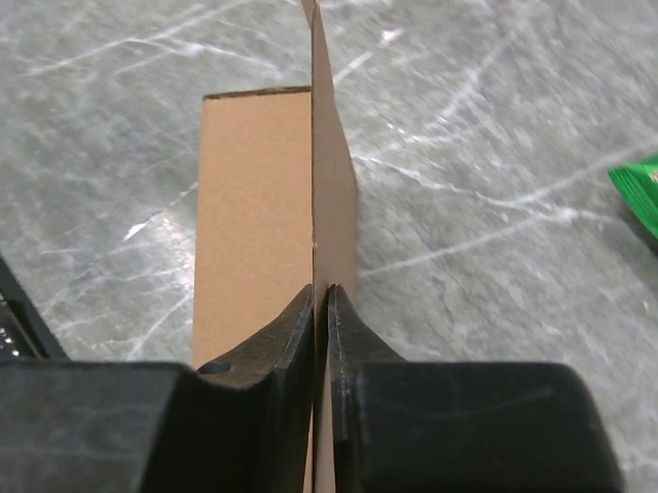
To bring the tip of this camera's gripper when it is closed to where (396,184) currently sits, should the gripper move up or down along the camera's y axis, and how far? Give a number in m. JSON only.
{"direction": "up", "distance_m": 0.073}

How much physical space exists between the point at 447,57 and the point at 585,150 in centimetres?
15.3

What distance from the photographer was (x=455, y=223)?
36.2cm

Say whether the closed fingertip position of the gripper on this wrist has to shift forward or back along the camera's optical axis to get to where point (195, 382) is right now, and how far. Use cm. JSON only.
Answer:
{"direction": "back", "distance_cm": 11.6}

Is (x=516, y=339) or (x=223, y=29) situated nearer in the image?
(x=516, y=339)

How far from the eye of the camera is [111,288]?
0.367m

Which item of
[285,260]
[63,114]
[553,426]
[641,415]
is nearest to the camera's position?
[553,426]

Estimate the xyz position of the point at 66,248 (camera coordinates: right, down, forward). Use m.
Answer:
(-0.252, 0.003, 0.373)

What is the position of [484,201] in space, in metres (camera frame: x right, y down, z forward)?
(0.133, -0.038, 0.363)

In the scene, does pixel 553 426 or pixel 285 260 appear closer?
pixel 553 426

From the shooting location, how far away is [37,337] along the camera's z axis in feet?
1.205

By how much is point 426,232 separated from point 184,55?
288 mm

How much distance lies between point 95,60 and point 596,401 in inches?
22.04

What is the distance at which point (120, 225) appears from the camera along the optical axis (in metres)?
0.373

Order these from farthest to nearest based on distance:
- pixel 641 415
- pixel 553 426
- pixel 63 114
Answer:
1. pixel 63 114
2. pixel 641 415
3. pixel 553 426

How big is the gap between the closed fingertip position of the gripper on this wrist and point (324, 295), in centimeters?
1.6

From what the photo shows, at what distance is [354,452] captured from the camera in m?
0.030

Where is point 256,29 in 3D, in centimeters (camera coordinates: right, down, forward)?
(-7.8, -21.0, 39.1)

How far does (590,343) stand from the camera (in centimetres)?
34.5

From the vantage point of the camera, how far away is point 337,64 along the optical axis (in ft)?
1.256

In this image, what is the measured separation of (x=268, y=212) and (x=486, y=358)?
0.851 feet

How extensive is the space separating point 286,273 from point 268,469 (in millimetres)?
114

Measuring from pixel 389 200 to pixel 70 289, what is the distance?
30.4 centimetres

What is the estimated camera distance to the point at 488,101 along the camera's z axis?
1.225ft

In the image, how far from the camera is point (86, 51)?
15.56 inches

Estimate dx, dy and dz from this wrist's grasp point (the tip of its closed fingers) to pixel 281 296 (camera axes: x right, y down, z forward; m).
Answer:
(-0.018, 0.004, 0.022)

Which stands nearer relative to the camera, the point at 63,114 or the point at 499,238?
the point at 499,238
